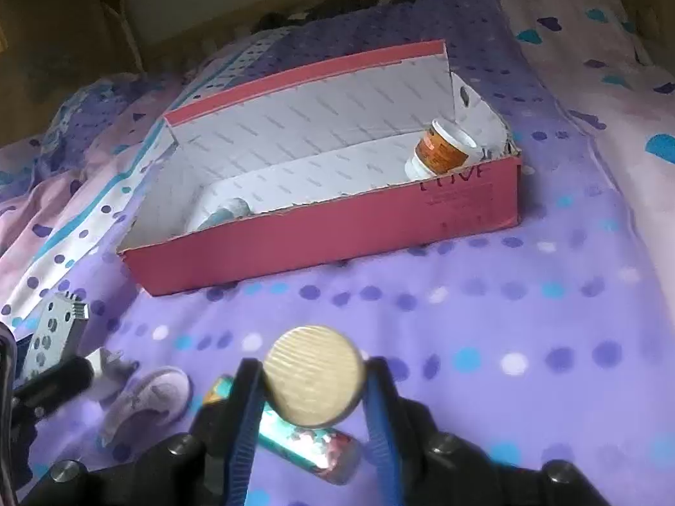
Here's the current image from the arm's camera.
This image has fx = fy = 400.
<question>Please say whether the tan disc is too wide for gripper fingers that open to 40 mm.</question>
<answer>nope</answer>
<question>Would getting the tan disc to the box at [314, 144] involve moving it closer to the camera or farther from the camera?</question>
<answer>farther</answer>
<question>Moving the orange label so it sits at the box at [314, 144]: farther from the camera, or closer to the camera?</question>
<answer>farther</answer>
